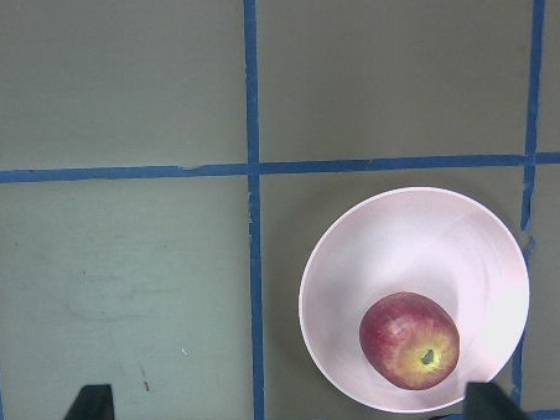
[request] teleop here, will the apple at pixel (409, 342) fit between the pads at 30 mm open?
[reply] no
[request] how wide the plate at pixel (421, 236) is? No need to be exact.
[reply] 197 mm
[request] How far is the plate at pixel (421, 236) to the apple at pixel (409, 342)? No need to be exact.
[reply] 104 mm
